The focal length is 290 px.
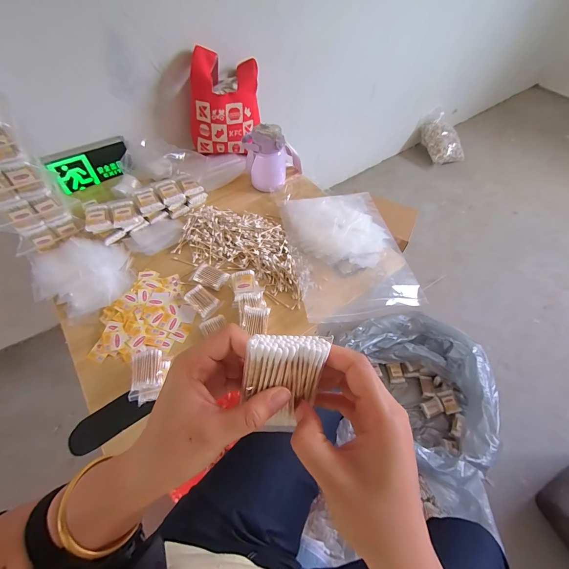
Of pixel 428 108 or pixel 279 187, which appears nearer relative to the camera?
pixel 279 187

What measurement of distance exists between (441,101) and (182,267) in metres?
1.998

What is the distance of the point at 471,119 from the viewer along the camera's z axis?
7.068ft

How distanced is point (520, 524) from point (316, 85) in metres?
1.728

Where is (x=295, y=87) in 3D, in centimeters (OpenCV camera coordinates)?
(4.5, -80.8, 118.0)

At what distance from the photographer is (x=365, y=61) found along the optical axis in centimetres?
129.1

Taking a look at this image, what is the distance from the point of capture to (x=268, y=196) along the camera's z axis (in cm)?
85.3

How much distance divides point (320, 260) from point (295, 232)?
0.105 m

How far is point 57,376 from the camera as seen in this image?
3.394 feet

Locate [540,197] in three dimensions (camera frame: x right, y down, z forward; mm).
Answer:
(1531, -518, 1714)

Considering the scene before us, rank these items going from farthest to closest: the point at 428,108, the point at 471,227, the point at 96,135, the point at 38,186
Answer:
the point at 428,108
the point at 471,227
the point at 96,135
the point at 38,186

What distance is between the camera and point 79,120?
34.26 inches

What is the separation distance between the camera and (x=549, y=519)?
2.716 ft

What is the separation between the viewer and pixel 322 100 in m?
1.298

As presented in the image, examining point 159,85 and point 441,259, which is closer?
point 159,85

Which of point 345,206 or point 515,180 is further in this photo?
point 515,180

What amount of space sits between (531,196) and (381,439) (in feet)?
7.196

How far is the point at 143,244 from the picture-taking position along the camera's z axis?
28.46 inches

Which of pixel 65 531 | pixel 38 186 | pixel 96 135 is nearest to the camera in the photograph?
pixel 65 531

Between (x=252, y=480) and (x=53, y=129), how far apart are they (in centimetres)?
103.0

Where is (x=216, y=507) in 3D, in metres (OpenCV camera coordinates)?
(-0.097, 0.319, 0.412)

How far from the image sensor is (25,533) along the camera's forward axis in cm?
21.6

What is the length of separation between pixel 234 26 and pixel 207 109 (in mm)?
316
